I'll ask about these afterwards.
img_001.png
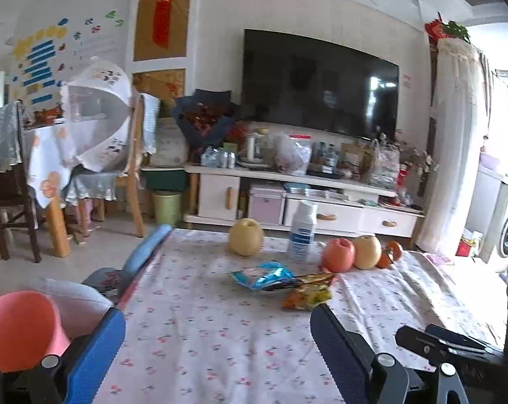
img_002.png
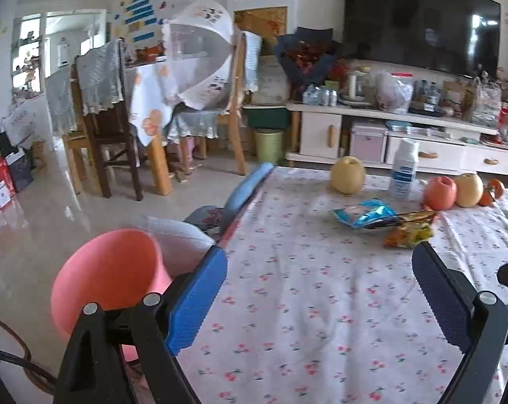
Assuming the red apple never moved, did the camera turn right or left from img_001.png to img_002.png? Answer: left
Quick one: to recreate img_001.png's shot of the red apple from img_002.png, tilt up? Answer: yes
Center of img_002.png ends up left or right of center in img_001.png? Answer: left
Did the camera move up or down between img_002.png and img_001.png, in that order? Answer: up
